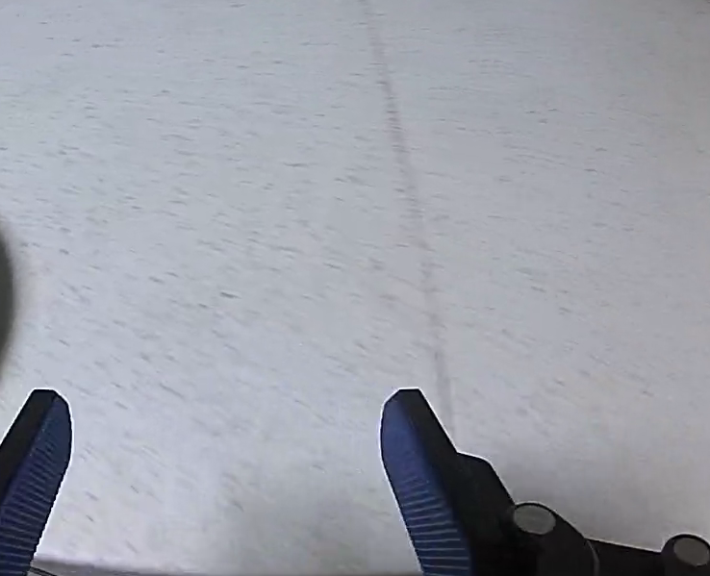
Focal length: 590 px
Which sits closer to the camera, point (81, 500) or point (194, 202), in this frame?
point (81, 500)
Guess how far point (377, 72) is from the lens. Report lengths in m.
0.379 m
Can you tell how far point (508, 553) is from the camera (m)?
0.080 m
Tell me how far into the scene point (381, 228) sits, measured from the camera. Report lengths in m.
0.303 m
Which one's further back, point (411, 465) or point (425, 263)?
point (425, 263)
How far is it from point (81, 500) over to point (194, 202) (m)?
0.164 m
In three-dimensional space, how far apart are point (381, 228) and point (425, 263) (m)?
0.030 m
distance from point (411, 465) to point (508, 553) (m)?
0.028 m
